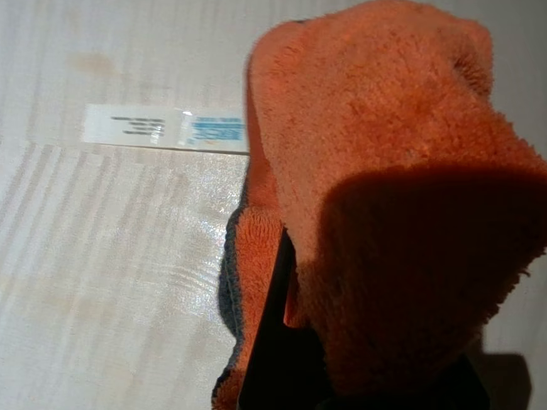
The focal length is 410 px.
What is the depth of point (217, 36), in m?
0.21
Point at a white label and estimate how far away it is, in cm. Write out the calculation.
Location: (164, 128)
Edge pixels: (164, 148), (167, 108)
Size in pixels = sqrt((167 - 164)^2 + (148 - 108)^2) = 40 px
True size: about 2.1 cm
Depth = focal length * true size / size in pixels = 410 * 2.1 / 40 = 21.5 cm
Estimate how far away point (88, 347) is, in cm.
18.9
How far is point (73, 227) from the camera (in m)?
0.20
